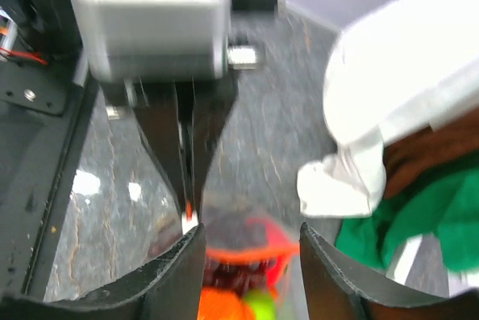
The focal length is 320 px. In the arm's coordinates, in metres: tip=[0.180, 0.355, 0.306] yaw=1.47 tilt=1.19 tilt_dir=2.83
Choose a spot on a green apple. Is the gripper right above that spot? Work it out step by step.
Green apple: at (260, 301)
Spot straight below the gripper: (148, 264)
Gap right in the picture ≈ 0.076 m
Gap up in the picture ≈ -0.039 m
Picture right, in the arm's axes = (cos(yaw), sin(yaw)) = (cos(1.47), sin(1.47)) = (0.101, 0.995)
Picture up, in the arm's axes = (-sin(yaw), cos(yaw)) = (-0.995, 0.101)
Move = gap right * picture right + gap up * picture up = 0.076 * (0.101, 0.995) + (-0.039) * (-0.995, 0.101) = (0.046, 0.072) m
Goal = tip + move = (0.180, 0.355) + (0.046, 0.072) = (0.226, 0.427) m
Length of the move = sqrt(0.046^2 + 0.072^2) = 0.085 m
Lined up (within 0.02 m)? 0.085 >= 0.02, so no
